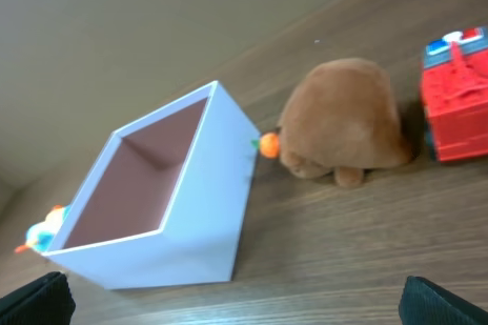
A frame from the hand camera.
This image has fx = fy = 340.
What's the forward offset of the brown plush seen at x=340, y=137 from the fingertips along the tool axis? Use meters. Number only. 0.175
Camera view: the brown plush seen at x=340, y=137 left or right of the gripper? right
